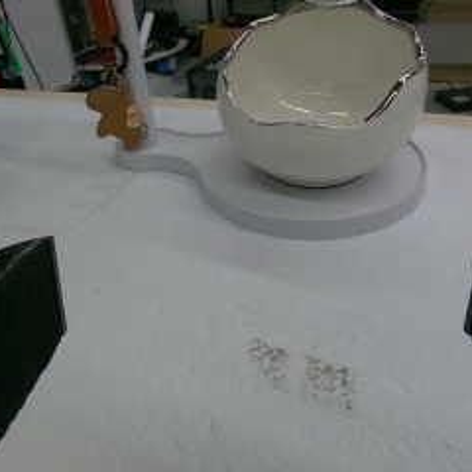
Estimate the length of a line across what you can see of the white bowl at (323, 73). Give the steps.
True span ≈ 12.4 cm
Edges: (219, 93), (425, 93)
Apparent span = 425 - 219 = 206 px
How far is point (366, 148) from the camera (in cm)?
24.9
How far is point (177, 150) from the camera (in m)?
0.357
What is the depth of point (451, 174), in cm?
31.8
